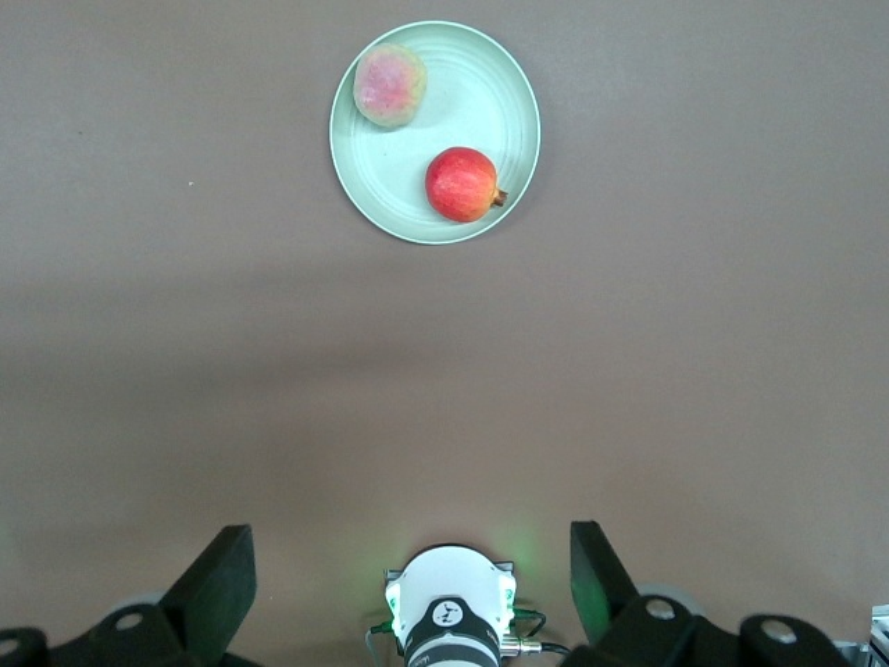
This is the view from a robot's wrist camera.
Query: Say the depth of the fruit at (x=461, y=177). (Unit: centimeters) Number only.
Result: 53.5
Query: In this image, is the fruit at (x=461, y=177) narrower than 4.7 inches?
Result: yes
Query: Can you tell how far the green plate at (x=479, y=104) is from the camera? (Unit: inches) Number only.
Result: 22.6
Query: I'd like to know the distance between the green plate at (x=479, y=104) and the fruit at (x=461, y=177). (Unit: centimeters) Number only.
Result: 10.0
